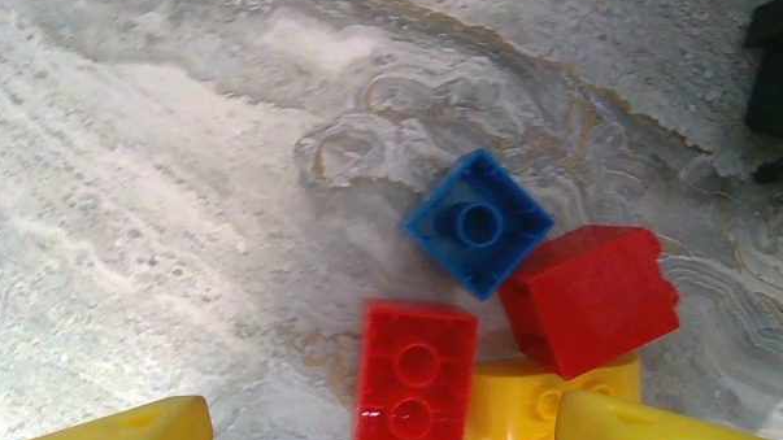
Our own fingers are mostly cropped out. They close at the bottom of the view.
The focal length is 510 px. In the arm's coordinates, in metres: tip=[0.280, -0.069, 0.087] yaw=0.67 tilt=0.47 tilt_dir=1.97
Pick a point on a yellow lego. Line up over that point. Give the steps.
Yellow lego: at (516, 397)
Where the gripper would land: (355, 354)
Error right in the picture ≈ 0.049 m
Error up in the picture ≈ -0.016 m
Picture right, in the arm's axes = (cos(yaw), sin(yaw)) = (cos(0.67), sin(0.67)) = (0.784, 0.621)
Picture up, in the arm's axes = (-sin(yaw), cos(yaw)) = (-0.621, 0.784)
Move = error right · picture right + error up · picture up = 0.049 · (0.784, 0.621) + (-0.016) · (-0.621, 0.784) = (0.048, 0.018) m
New position = tip + move = (0.280, -0.069) + (0.048, 0.018) = (0.328, -0.051) m
Length of the move = √(0.048² + 0.018²) = 0.051 m
Lined up before the move (within 0.02 m)? 0.051 ≥ 0.02, so no
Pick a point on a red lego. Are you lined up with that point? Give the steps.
Red lego: at (417, 347)
Where the gripper would land: (355, 354)
Error right in the picture ≈ 0.018 m
Error up in the picture ≈ 0.001 m
Picture right, in the arm's axes = (cos(yaw), sin(yaw)) = (cos(0.67), sin(0.67)) = (0.784, 0.621)
Picture up, in the arm's axes = (-sin(yaw), cos(yaw)) = (-0.621, 0.784)
Move = error right · picture right + error up · picture up = 0.018 · (0.784, 0.621) + 0.001 · (-0.621, 0.784) = (0.013, 0.012) m
New position = tip + move = (0.280, -0.069) + (0.013, 0.012) = (0.293, -0.057) m
Length of the move = √(0.013² + 0.012²) = 0.018 m
Lined up (within 0.02 m)? 0.018 < 0.02, so yes
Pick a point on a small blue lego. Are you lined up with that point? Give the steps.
Small blue lego: at (478, 223)
Where the gripper would land: (355, 354)
Error right in the picture ≈ 0.037 m
Error up in the picture ≈ 0.037 m
Picture right, in the arm's axes = (cos(yaw), sin(yaw)) = (cos(0.67), sin(0.67)) = (0.784, 0.621)
Picture up, in the arm's axes = (-sin(yaw), cos(yaw)) = (-0.621, 0.784)
Move = error right · picture right + error up · picture up = 0.037 · (0.784, 0.621) + 0.037 · (-0.621, 0.784) = (0.006, 0.052) m
New position = tip + move = (0.280, -0.069) + (0.006, 0.052) = (0.286, -0.017) m
Length of the move = √(0.006² + 0.052²) = 0.052 m
Lined up (within 0.02 m)? 0.052 ≥ 0.02, so no
